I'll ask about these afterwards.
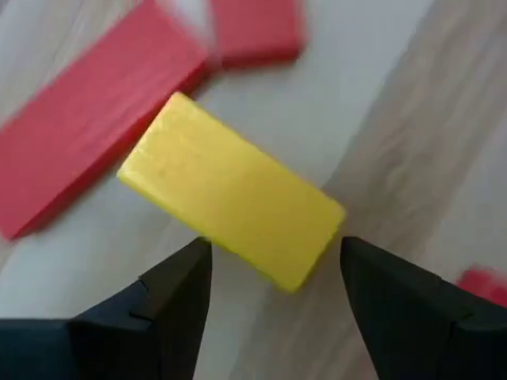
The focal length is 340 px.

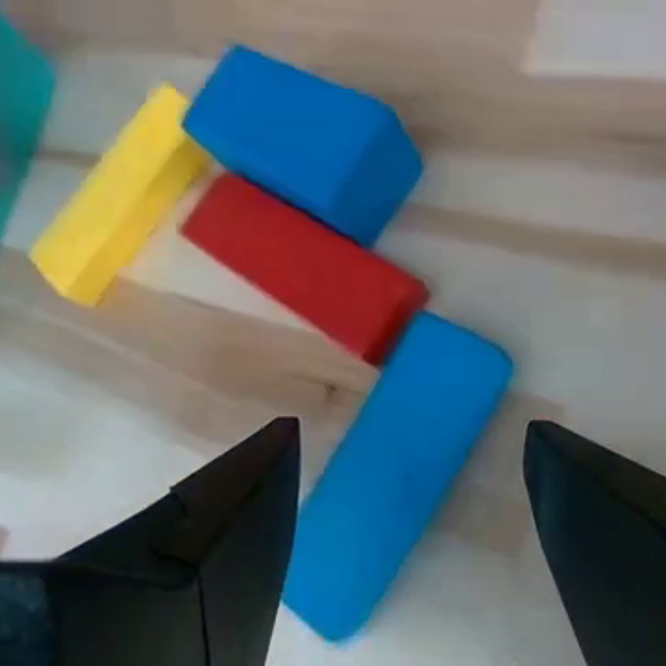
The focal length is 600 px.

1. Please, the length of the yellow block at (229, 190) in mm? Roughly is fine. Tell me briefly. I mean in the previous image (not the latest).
About 59 mm.
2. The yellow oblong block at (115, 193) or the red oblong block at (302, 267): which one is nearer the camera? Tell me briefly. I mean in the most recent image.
The red oblong block, by the look of it.
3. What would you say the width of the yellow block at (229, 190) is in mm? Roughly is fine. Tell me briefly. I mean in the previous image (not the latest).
The yellow block at (229, 190): about 29 mm.
